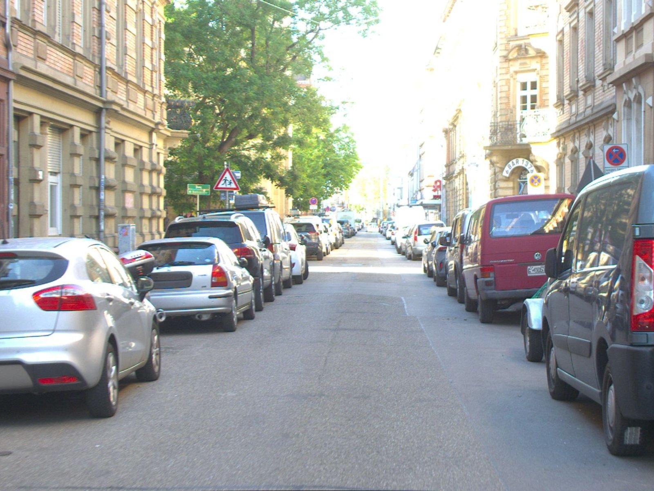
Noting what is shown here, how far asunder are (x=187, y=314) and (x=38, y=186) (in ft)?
27.5

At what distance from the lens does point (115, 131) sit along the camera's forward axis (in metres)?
32.7

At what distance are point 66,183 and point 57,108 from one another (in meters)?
3.06

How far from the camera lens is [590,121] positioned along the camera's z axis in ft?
119

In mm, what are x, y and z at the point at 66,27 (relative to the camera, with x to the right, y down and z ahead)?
(-5342, -4446, 28668)

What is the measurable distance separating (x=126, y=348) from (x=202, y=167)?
169ft

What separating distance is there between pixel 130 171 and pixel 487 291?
15.9 metres

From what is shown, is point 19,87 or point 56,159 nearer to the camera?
point 19,87

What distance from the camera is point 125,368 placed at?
11.4 meters

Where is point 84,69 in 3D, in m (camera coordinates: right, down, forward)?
(-5.20, -3.75, 29.96)

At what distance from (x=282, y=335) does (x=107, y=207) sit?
14.5m

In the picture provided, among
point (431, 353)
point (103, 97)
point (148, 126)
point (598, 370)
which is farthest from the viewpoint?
point (148, 126)

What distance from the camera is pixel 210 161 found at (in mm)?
56133

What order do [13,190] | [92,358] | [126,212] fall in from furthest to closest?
[126,212], [13,190], [92,358]

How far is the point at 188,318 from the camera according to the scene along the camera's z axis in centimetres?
1966

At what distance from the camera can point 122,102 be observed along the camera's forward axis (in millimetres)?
32701

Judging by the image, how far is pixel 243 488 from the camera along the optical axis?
8.15m

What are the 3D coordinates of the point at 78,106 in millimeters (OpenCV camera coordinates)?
(-5249, -2906, 29489)

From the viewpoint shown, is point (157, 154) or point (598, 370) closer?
point (598, 370)

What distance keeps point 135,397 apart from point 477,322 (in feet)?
33.7

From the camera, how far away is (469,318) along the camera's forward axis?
23.0m

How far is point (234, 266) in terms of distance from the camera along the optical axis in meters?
19.7

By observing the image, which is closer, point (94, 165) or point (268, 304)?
point (268, 304)
